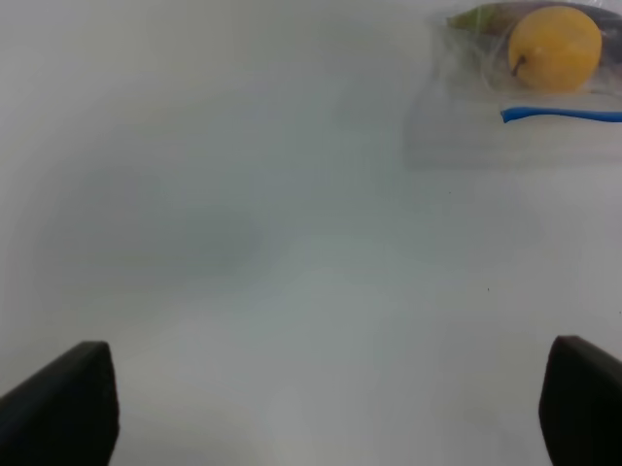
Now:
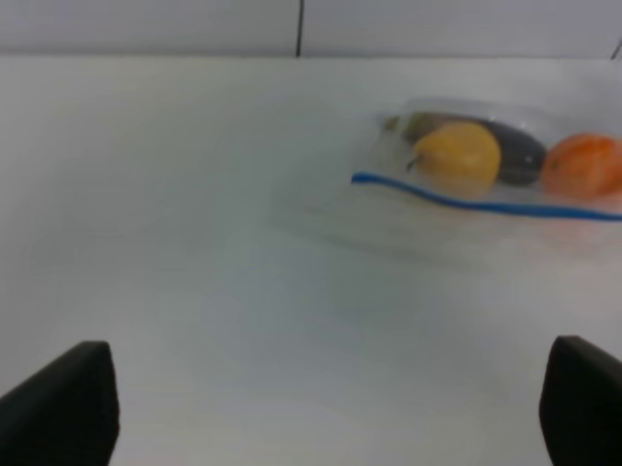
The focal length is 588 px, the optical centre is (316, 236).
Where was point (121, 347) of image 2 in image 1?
[161, 185]
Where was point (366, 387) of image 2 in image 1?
[416, 240]
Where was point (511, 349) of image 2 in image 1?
[572, 217]
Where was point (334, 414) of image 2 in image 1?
[382, 260]
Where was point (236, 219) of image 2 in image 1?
[280, 83]
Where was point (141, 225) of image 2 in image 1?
[182, 81]
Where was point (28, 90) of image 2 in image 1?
out of view
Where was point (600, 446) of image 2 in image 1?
on the gripper
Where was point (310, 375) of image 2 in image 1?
[356, 225]
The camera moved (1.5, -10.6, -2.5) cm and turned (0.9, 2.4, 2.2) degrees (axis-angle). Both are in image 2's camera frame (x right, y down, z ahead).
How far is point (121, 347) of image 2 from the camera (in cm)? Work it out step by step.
Same point in image 1: (161, 185)
Lens distortion: small
With the camera's turn undone = (161, 185) rotated by (-0.9, -2.4, -2.2) degrees = (133, 200)
Disparity in y = 200 − 347 = -147 px
Pixels from centre = 200 − 236 = -36 px
Depth = (focal length × move down − pixels from centre × move ahead) ÷ disparity = (588 × (-10.6) − (-36) × (-2.5)) ÷ (-147) = (-6232.8 − 90) ÷ (-147) = -6322.8 ÷ (-147) = 43.0 cm
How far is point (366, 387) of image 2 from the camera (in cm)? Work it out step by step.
Same point in image 1: (416, 240)
Lens distortion: small
With the camera's turn undone = (416, 240) rotated by (-0.9, -2.4, -2.2) degrees = (391, 246)
Disparity in y = 246 − 387 = -141 px
Pixels from centre = 246 − 236 = 10 px
Depth = (focal length × move down − pixels from centre × move ahead) ÷ disparity = (588 × (-10.6) − 10 × (-2.5)) ÷ (-141) = (-6232.8 − (-25)) ÷ (-141) = -6207.8 ÷ (-141) = 44.0 cm
